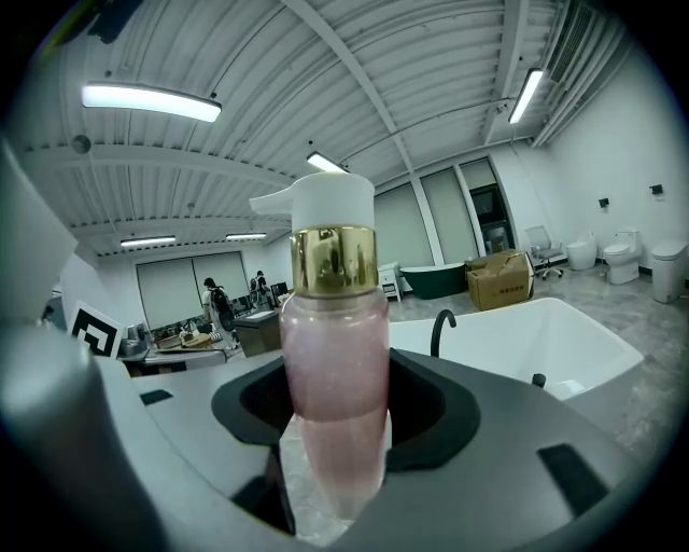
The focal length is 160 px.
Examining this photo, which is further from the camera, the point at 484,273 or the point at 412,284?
the point at 412,284

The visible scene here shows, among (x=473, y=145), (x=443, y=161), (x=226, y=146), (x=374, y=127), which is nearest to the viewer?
(x=226, y=146)

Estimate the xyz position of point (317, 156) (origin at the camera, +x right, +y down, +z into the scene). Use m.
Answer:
(-0.384, -1.520, 1.828)

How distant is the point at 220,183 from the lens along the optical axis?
2.025 meters

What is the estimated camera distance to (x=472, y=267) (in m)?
2.363

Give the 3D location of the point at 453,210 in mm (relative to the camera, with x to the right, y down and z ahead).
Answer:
(2306, -1366, 3012)

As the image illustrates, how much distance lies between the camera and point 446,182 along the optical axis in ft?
9.722

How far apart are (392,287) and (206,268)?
5.397 metres

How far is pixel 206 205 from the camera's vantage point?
2392 millimetres

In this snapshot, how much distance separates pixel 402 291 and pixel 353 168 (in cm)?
282.6

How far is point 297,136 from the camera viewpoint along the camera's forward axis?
1701 mm

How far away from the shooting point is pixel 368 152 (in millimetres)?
2440

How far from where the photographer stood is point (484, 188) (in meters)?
2.596

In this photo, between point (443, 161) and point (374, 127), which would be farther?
point (443, 161)

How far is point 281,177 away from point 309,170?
51.7cm

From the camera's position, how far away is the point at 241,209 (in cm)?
312.3

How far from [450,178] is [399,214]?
140.2 cm

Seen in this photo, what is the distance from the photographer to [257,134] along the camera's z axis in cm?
143.5

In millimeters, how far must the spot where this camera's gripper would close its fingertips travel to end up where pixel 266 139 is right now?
2485

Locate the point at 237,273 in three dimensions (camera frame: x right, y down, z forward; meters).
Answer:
(-3.751, -0.030, 4.982)

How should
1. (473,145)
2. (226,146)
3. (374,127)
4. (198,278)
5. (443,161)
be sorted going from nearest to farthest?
(226,146), (374,127), (473,145), (443,161), (198,278)

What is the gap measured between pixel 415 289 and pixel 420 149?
2772 mm

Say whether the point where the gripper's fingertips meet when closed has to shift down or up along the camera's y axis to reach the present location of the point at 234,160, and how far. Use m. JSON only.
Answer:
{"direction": "up", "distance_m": 1.599}

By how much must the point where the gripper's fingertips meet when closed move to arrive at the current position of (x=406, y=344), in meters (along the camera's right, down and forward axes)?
(0.387, 0.394, 0.849)

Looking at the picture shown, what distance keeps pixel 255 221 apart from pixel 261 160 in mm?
2340

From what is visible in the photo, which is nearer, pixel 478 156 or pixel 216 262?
pixel 478 156

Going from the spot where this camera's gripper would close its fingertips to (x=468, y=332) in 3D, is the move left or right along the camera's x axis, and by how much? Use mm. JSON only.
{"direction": "right", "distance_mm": 649}
